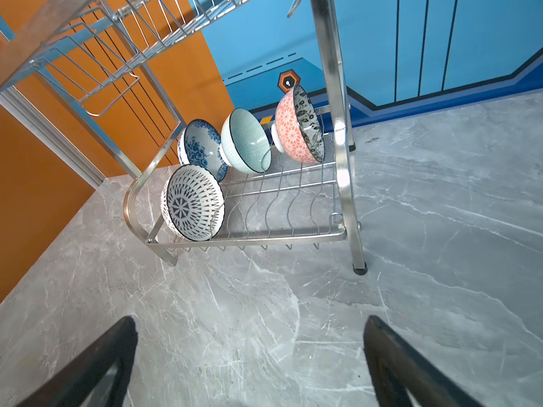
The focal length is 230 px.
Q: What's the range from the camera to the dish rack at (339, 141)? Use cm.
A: 21.8
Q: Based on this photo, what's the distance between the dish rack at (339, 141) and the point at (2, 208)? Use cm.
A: 85.7
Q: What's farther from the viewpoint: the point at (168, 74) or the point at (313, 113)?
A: point at (168, 74)
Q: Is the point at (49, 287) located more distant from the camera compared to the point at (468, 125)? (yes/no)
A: Yes
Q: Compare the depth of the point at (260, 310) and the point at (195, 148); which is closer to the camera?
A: point at (260, 310)
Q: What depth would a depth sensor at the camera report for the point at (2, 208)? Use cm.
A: 54.6
